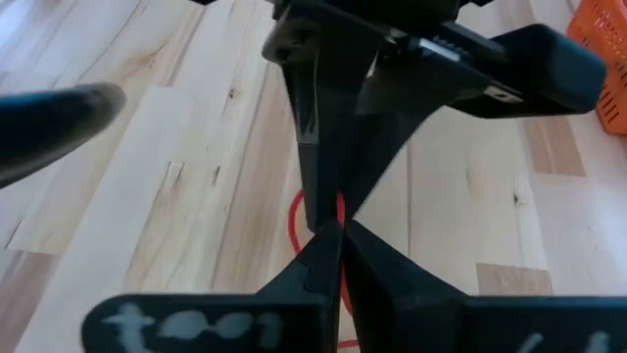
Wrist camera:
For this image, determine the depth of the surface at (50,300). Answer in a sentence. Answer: From the viewpoint of this photo, the surface at (50,300) is 18.7 centimetres away.
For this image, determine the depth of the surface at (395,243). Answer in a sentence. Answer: From the viewpoint of this photo, the surface at (395,243) is 20.7 centimetres away.
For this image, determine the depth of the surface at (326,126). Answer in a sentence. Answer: From the viewpoint of this photo, the surface at (326,126) is 11.4 centimetres away.
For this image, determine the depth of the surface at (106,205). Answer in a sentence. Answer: From the viewpoint of this photo, the surface at (106,205) is 21.7 centimetres away.
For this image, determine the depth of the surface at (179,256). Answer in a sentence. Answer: From the viewpoint of this photo, the surface at (179,256) is 20.1 centimetres away.
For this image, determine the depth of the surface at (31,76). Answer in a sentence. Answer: From the viewpoint of this photo, the surface at (31,76) is 27.3 centimetres away.
